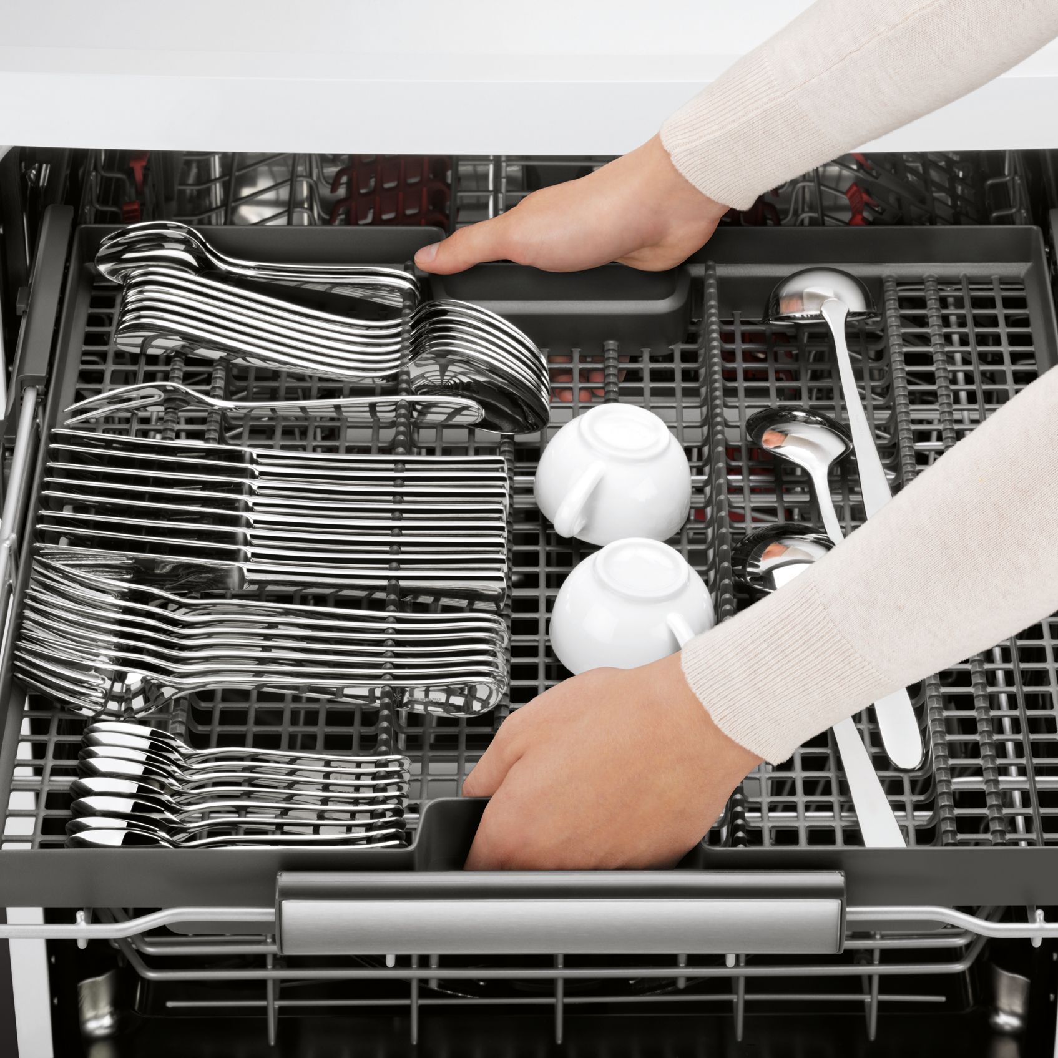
the white cup seen at [627, 607]_width - 6.6 cm
the wire rack seen at [520, 176] end-to-end length - 51.0 cm
farther target (the wire rack seen at [520, 176], the spoon seen at [816, 459]) - the wire rack
